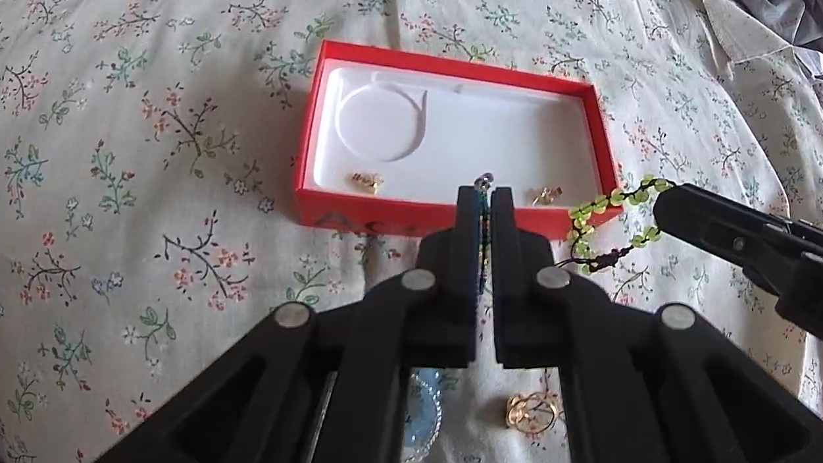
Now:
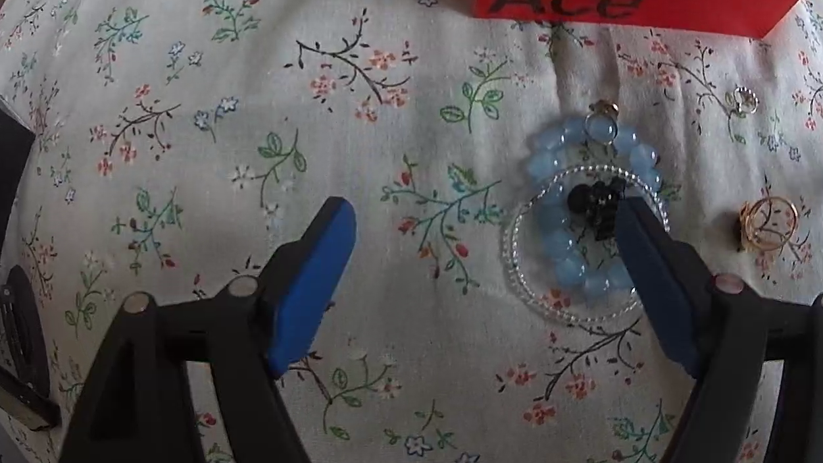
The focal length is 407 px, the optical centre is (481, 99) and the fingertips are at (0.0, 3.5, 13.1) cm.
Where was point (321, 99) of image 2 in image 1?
[182, 289]
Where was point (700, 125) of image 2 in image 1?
[483, 333]
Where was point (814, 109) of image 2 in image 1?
[617, 301]
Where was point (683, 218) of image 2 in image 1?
[457, 403]
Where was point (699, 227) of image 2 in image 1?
[471, 410]
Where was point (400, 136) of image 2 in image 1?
[241, 323]
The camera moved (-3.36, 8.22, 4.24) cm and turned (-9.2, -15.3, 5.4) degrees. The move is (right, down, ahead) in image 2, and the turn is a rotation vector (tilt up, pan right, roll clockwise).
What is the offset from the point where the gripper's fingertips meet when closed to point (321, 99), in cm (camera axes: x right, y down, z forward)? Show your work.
Match in image 1: (182, 289)
Lens distortion: too large to triangulate
Depth by eye ≈ 16.0 cm
Right of the camera ≈ -6.7 cm
Down from the camera ≈ 0.0 cm
Offset = (right, down, depth) - fingertips = (-6.7, 0.0, 16.0) - (0.0, 3.5, 13.1) = (-6.7, -3.5, 2.9) cm
Is that point where the fingertips would close? no
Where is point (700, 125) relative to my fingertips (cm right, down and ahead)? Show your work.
Match in image 1: (483, 333)
Lens distortion: too large to triangulate
Depth by eye ≈ 16.9 cm
Right of the camera ≈ 10.2 cm
Down from the camera ≈ 1.2 cm
Offset = (right, down, depth) - fingertips = (10.2, 1.2, 16.9) - (0.0, 3.5, 13.1) = (10.2, -2.3, 3.8) cm
Is that point where the fingertips would close? no
